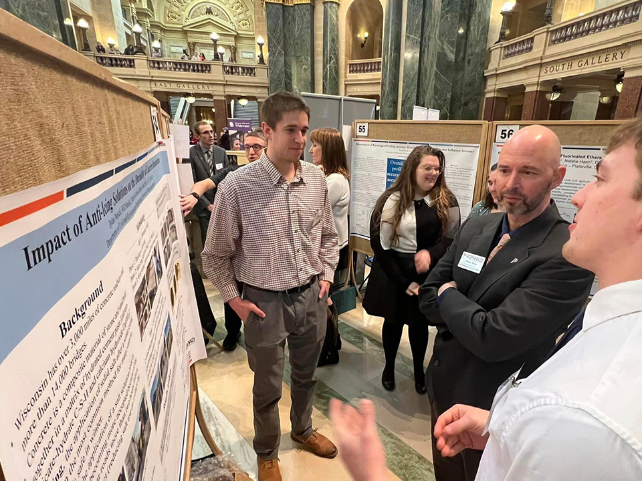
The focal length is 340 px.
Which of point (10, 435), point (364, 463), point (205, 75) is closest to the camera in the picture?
point (10, 435)

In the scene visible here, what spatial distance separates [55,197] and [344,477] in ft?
7.05

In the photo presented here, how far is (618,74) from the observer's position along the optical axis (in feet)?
26.3

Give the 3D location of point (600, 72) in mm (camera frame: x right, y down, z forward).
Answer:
(6896, -4140, 7670)

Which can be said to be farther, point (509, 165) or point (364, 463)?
point (509, 165)

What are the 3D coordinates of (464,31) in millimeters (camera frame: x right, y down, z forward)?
(3831, -5528, 8688)

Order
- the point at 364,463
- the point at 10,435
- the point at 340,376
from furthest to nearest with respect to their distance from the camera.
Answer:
the point at 340,376
the point at 364,463
the point at 10,435

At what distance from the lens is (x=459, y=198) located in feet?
9.16

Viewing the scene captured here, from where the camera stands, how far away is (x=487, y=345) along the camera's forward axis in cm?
123

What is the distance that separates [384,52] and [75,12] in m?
13.6

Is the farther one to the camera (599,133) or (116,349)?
(599,133)

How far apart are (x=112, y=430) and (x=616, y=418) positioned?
75cm

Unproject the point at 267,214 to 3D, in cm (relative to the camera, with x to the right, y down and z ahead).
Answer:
(-25, -13, 172)

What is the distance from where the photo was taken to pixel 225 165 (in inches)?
212

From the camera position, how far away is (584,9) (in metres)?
10.6

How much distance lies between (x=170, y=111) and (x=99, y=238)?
1797cm

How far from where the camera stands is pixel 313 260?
191 centimetres

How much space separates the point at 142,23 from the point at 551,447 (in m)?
28.0

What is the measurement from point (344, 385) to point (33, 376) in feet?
8.65

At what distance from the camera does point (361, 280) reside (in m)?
4.43

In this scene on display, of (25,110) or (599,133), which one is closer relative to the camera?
(25,110)

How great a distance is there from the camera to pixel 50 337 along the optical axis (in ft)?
1.41

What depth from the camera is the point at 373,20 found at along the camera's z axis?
17273mm
